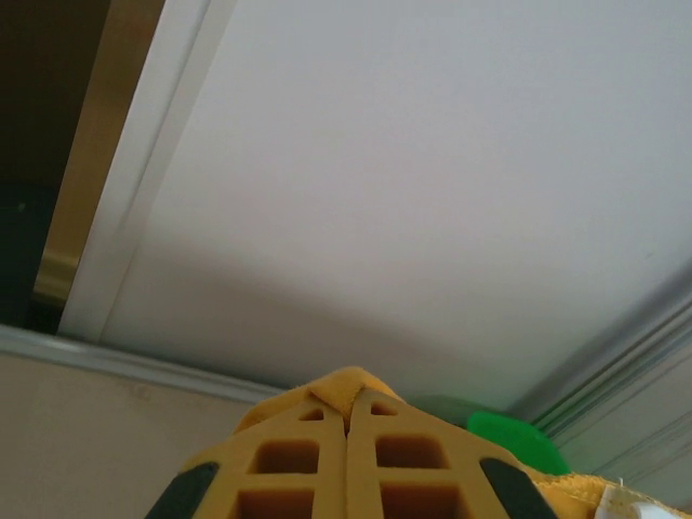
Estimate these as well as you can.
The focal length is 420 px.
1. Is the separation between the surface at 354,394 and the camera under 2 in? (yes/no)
no
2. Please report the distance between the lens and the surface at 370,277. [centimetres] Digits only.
71.1
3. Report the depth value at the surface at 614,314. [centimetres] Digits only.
87.3
